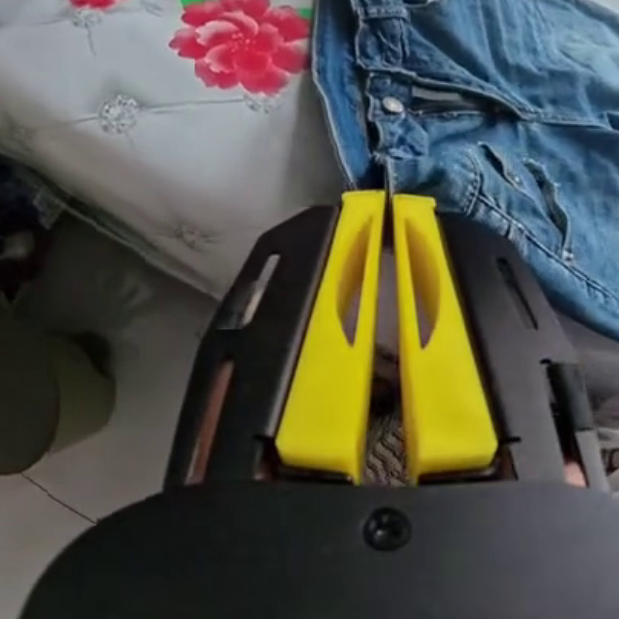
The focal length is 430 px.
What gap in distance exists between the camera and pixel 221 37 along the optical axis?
1.163 ft

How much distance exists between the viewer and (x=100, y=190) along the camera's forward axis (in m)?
0.358

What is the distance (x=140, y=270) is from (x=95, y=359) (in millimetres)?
267

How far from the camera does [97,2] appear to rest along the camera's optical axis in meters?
0.337

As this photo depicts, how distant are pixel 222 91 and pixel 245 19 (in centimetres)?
9.9

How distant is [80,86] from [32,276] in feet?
2.985

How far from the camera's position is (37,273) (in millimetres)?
1064

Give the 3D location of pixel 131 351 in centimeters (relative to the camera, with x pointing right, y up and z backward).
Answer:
(-47.5, -12.8, -113.2)

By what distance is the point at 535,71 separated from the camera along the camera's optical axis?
0.381 metres

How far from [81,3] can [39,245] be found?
83.6cm

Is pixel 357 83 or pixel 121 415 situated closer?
pixel 357 83

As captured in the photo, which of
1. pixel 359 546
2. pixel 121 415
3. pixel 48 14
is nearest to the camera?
pixel 359 546

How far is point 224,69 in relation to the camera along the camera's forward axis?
0.347 meters

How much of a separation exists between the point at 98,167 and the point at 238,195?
0.420ft

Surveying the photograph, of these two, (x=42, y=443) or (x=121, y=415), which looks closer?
(x=42, y=443)

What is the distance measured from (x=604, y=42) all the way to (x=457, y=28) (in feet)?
0.932

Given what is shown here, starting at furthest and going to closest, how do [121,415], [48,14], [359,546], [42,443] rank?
[121,415], [42,443], [48,14], [359,546]

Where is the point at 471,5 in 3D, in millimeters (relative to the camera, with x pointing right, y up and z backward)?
(179, 345, -384)

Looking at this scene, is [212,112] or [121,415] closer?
[212,112]

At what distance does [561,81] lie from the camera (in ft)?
1.270

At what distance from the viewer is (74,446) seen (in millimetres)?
1099

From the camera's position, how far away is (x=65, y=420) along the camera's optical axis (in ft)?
2.591

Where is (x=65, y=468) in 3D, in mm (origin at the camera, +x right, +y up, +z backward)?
(-673, -462, -1091)
